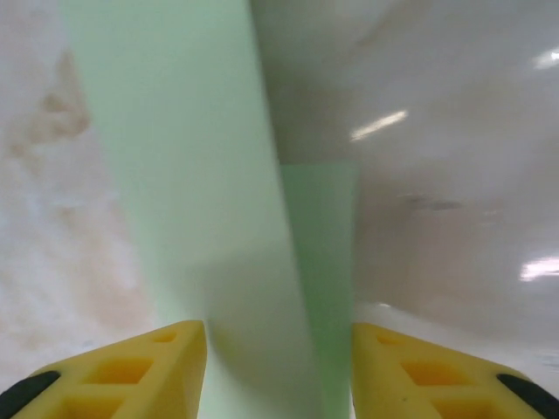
Q: How far away does the point at (431, 300) sit from the point where this was shot? Roughly is fine. Spell it out.
A: ten centimetres
Q: I want to know how far the pale mint-green paper at (188, 175) is from the camera. Roughly is fine. Spell it out.
A: nine centimetres
Q: does the camera sit more than 20 centimetres from the darker green strip at (320, 262)
Reply YES or NO.
A: NO
Q: need distance the darker green strip at (320, 262) to the pale mint-green paper at (188, 175)
Roughly is fine. Spell it out.
A: five centimetres
Q: Which is closest to the camera between the point at (455, 33) and the point at (251, 394)?
A: the point at (455, 33)
Q: Looking at this photo, what's the depth of the point at (289, 381)? Roughly is fine. Spell it out.
A: ten centimetres
Q: What's the camera's distance to the point at (214, 132)? Roughly is fine. Spell it out.
A: nine centimetres
